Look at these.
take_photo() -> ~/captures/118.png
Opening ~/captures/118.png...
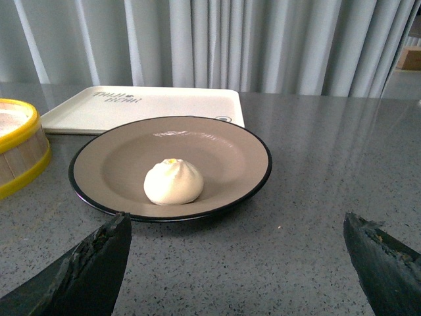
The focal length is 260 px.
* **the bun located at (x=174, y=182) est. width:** 0.057 meters
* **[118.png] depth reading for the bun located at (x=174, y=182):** 0.237 meters
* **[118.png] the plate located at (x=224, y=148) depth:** 0.356 meters
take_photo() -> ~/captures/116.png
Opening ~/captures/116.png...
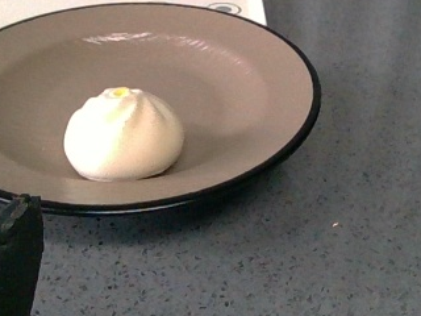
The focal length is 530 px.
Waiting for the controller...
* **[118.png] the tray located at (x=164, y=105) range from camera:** 0.608 meters
